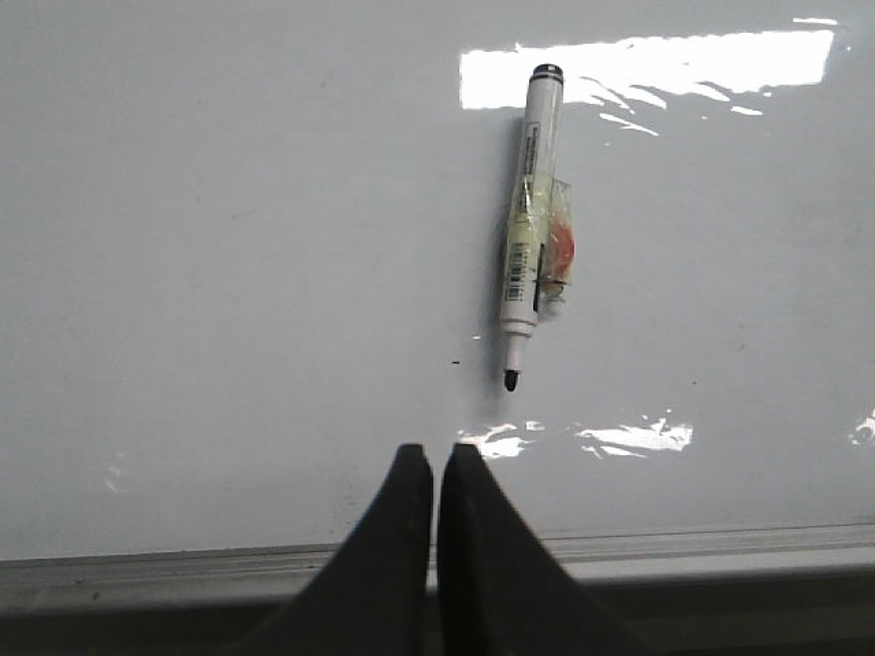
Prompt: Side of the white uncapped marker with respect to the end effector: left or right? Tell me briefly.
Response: I'd say right.

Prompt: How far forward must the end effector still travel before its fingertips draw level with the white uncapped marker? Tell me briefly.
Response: Close to 6.3 in.

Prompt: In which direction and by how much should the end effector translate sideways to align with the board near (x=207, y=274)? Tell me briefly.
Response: Something like 3.6 in left.

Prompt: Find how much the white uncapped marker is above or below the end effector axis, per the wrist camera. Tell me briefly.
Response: Looks like 0.4 in up.

